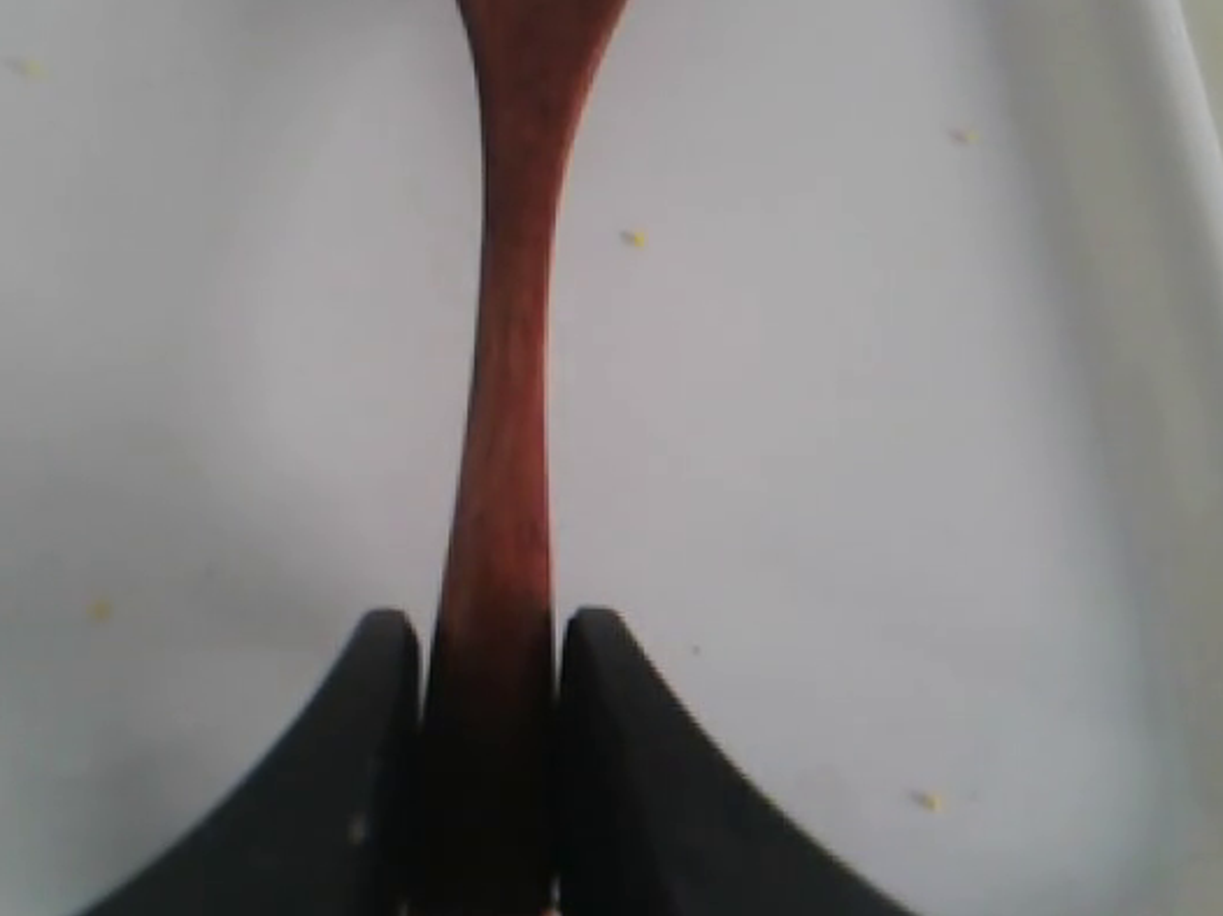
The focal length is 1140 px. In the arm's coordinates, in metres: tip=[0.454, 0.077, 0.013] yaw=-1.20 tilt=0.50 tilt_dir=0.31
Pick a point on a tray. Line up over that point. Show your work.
Tray: pixel (105, 345)
Where the gripper would land: (489, 692)
Gap right in the picture ≈ -0.049 m
Gap up in the picture ≈ 0.040 m
Picture right, in the arm's axes = (cos(yaw), sin(yaw)) = (cos(-1.20), sin(-1.20)) = (0.362, -0.932)
Picture up, in the arm's axes = (-sin(yaw), cos(yaw)) = (0.932, 0.362)
Move = gap right × picture right + gap up × picture up = -0.049 × (0.362, -0.932) + 0.040 × (0.932, 0.362) = (0.020, 0.060) m
New position = tip + move = (0.454, 0.077) + (0.020, 0.060) = (0.474, 0.137) m
Distance to move = √(0.020² + 0.060²) = 0.063 m
Already lined up (within 0.02 m)? 0.063 ≥ 0.02, so no
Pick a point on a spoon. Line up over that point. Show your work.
Spoon: pixel (512, 298)
Where the gripper would land: (489, 692)
Gap right in the picture ≈ 0.001 m
Gap up in the picture ≈ 0.041 m
Picture right, in the arm's axes = (cos(yaw), sin(yaw)) = (cos(-1.20), sin(-1.20)) = (0.362, -0.932)
Picture up, in the arm's axes = (-sin(yaw), cos(yaw)) = (0.932, 0.362)
Move = gap right × picture right + gap up × picture up = 0.001 × (0.362, -0.932) + 0.041 × (0.932, 0.362) = (0.039, 0.014) m
New position = tip + move = (0.454, 0.077) + (0.039, 0.014) = (0.493, 0.091) m
Distance to move = √(0.039² + 0.014²) = 0.041 m
Already lined up (within 0.02 m)? 0.041 ≥ 0.02, so no
